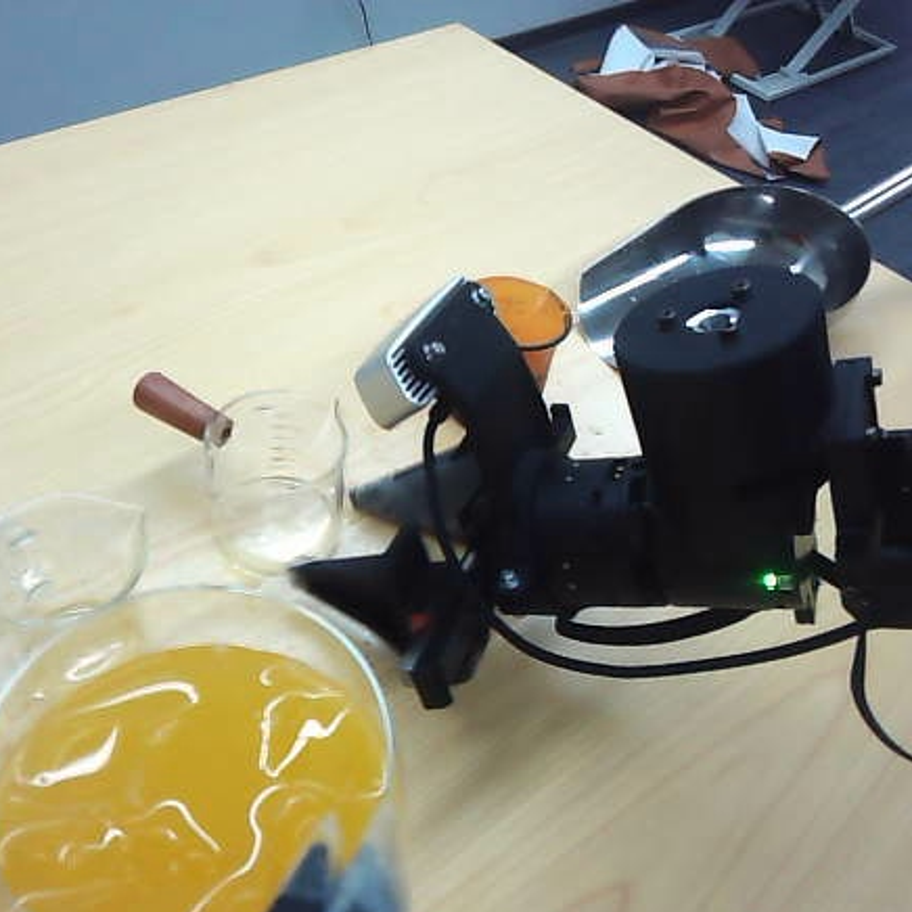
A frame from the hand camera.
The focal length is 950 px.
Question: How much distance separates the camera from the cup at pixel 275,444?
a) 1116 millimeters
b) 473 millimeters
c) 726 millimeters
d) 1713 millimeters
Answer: b)

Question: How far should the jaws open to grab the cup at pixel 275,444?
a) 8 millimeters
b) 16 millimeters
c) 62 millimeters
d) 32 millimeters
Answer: c)

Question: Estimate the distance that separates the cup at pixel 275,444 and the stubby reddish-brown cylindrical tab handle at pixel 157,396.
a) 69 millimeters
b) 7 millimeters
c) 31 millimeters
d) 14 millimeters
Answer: a)

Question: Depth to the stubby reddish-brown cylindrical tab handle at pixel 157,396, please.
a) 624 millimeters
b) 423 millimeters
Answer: b)

